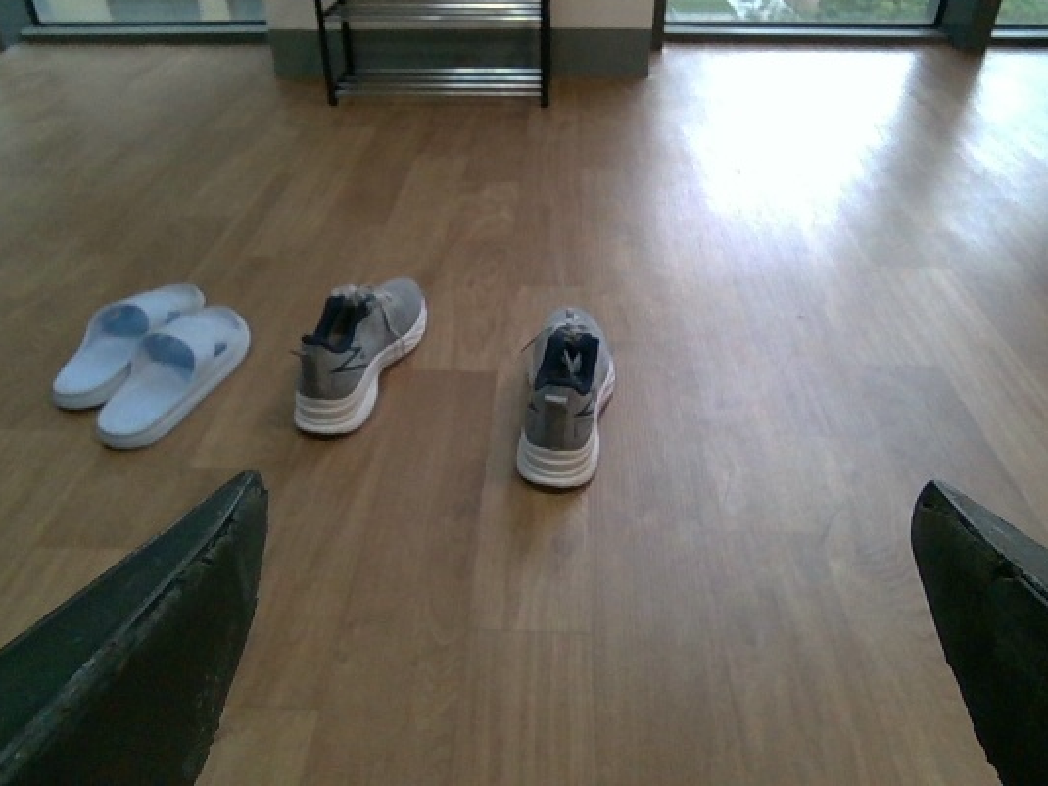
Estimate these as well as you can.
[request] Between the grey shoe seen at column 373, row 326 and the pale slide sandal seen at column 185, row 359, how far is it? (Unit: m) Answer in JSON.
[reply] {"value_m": 0.227}
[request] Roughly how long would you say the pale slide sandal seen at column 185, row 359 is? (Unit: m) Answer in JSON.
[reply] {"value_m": 0.224}
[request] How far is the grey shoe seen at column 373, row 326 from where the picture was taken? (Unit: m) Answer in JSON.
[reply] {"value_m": 0.886}
